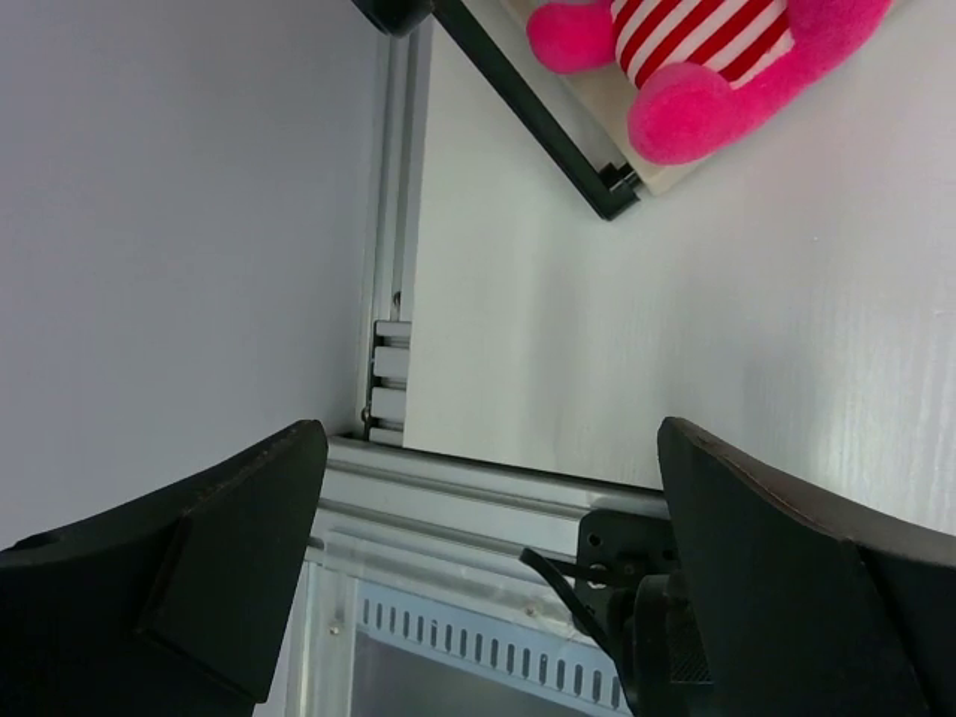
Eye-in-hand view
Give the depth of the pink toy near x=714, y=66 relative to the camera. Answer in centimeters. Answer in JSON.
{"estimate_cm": 22.7}

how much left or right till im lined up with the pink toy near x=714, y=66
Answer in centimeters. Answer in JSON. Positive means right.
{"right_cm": 8.8}

